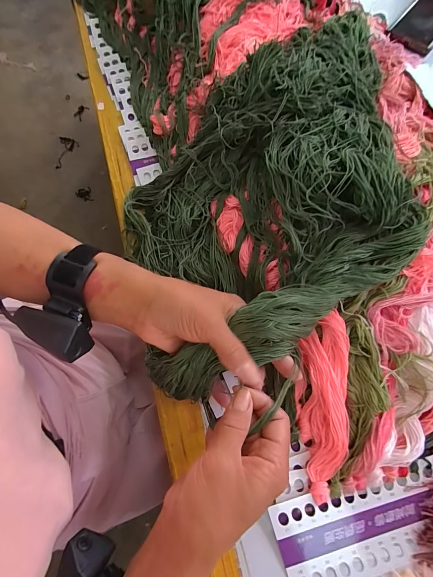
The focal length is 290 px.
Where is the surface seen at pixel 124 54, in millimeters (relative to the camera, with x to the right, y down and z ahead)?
(-146, -365, 480)

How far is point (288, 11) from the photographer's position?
0.458 metres

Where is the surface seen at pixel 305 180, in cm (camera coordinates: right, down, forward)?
(8.5, -10.3, 29.9)

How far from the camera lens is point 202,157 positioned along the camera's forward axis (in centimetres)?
35.5

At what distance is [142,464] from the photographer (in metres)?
0.369

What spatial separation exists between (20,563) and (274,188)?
1.158 ft

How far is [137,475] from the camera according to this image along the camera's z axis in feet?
1.184

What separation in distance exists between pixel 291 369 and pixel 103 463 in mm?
249

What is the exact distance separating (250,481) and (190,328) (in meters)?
0.117

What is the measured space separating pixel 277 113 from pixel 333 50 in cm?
12.2

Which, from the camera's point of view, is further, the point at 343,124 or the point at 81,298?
the point at 343,124

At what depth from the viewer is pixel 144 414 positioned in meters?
0.399

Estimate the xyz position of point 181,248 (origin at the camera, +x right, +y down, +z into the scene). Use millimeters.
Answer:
(-42, -46, 346)

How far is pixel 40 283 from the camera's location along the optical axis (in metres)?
0.255

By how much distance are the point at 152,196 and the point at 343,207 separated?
0.221 meters

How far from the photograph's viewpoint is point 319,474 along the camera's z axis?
278 mm

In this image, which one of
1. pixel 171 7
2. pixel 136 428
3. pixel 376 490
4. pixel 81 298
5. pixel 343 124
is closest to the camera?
pixel 81 298

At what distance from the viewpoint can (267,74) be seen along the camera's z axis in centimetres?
34.8

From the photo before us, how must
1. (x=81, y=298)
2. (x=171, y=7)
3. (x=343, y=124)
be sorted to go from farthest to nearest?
(x=171, y=7) → (x=343, y=124) → (x=81, y=298)

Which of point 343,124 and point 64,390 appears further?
point 343,124

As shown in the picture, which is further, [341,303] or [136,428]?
[136,428]

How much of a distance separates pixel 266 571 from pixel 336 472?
0.112 meters

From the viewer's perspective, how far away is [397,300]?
0.298 meters
